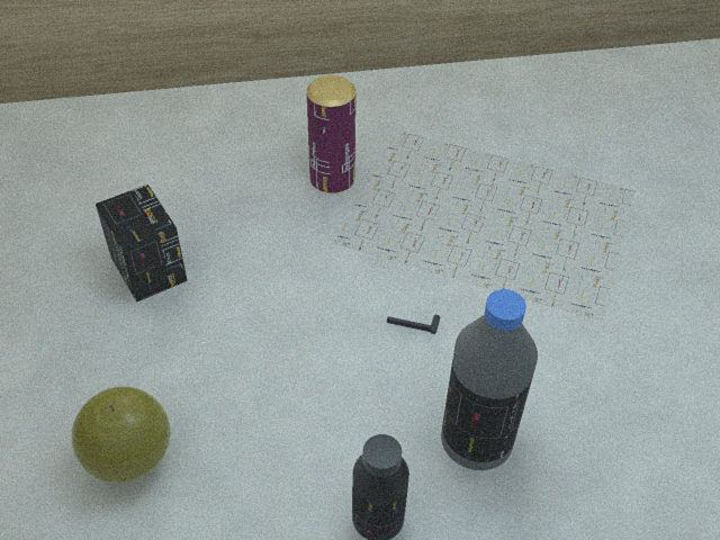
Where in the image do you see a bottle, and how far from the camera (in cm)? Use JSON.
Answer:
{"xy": [488, 384], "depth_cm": 68.4}

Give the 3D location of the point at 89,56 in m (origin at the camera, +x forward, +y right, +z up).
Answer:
(1.196, -0.369, 0.291)

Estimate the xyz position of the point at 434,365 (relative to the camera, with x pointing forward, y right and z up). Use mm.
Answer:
(860, 73, -93)

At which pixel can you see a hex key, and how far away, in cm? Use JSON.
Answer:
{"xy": [416, 325], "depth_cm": 88.4}

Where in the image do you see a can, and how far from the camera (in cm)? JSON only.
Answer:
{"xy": [331, 133], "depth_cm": 94.7}

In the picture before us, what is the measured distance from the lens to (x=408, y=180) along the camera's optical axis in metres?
1.036

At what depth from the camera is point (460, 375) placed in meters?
0.702

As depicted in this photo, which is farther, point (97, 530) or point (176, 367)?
point (176, 367)

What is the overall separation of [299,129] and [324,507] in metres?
0.511

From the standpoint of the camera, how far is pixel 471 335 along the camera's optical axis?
0.688 meters

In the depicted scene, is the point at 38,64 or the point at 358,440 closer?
the point at 358,440

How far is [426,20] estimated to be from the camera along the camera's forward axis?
1244mm

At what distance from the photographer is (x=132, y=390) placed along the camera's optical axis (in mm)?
753

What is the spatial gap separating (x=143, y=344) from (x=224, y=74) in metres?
0.522

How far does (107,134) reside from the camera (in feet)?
3.560

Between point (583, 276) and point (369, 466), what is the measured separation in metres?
0.387

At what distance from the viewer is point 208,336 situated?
879 mm

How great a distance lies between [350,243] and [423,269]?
8.7 cm

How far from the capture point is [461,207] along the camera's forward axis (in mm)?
1007
